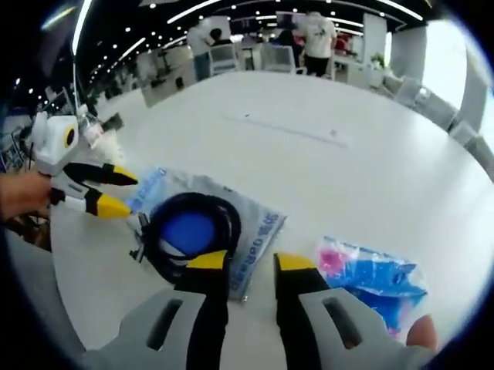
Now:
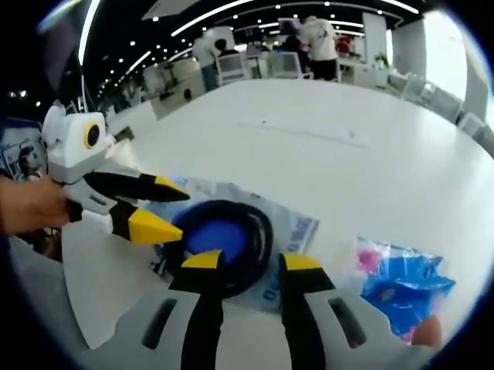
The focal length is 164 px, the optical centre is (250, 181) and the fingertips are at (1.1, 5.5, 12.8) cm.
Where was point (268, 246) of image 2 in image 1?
[235, 240]
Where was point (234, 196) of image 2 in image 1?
[207, 189]
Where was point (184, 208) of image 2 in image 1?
[161, 198]
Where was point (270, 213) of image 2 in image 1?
[240, 208]
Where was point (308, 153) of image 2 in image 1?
[287, 150]
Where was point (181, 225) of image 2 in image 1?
[157, 214]
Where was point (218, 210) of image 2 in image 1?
[192, 201]
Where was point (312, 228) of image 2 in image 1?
[279, 224]
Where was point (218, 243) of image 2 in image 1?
[190, 233]
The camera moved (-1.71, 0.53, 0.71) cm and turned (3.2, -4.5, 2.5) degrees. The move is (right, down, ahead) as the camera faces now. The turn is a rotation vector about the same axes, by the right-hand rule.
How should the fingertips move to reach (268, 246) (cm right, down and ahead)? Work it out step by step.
Match in image 1: (235, 240)
Lens distortion: too large to triangulate
Depth: about 13.7 cm
Right of the camera: about 1.6 cm
Down from the camera: about 5.8 cm
Offset = (right, down, depth) - fingertips = (1.6, 5.8, 13.7) - (1.1, 5.5, 12.8) = (0.5, 0.3, 0.9) cm
Would the fingertips close on that exact spot? maybe
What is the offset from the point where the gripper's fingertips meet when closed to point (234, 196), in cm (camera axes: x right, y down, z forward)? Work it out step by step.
Match in image 1: (207, 189)
Lens distortion: too large to triangulate
Depth: about 19.6 cm
Right of the camera = (x - centre x) * depth / focal length = (234 - 250) * 19.6 / 164 = -1.9 cm
Down from the camera = (y - centre y) * depth / focal length = (196 - 181) * 19.6 / 164 = 1.8 cm
Offset = (right, down, depth) - fingertips = (-1.9, 1.8, 19.6) - (1.1, 5.5, 12.8) = (-3.0, -3.7, 6.8) cm
Would the fingertips close on that exact spot? no
